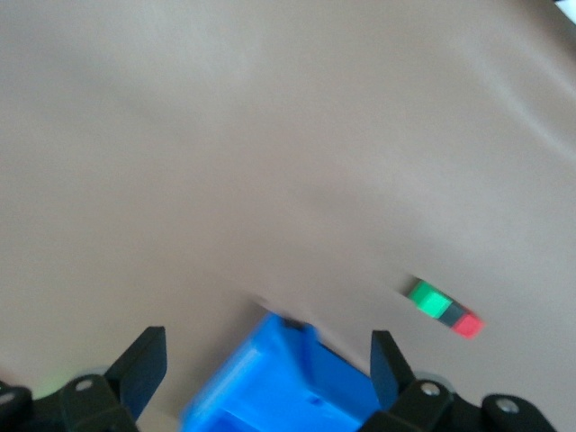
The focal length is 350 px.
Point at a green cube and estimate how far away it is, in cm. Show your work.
Location: (428, 299)
Endpoints: (422, 310), (437, 289)
Size in the image = √((437 - 422)² + (310 - 289)²) = 26 px
Physical size ≈ 3.6 cm
Distance = focal length × physical size / size in the image = 350 × 3.6 / 26 = 48.5 cm
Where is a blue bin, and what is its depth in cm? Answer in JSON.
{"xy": [283, 382], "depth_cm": 58.8}
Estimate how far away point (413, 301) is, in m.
0.541
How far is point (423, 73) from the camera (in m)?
0.446
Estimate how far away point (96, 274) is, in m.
0.535
